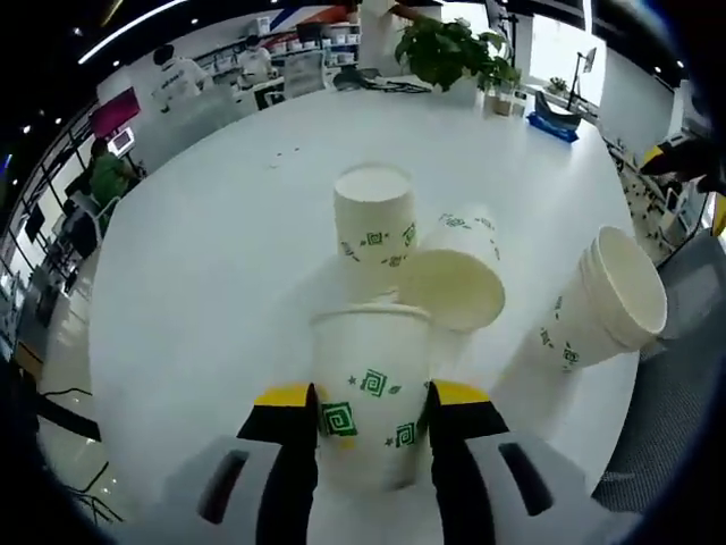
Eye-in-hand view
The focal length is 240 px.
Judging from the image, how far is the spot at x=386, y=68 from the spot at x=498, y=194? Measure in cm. 140.3 centimetres
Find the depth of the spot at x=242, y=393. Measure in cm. 15.0 centimetres
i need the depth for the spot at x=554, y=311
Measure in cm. 12.2 centimetres
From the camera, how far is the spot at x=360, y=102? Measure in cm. 60.5 centimetres
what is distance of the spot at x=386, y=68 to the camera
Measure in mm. 1078 millimetres
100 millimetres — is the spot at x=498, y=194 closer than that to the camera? no
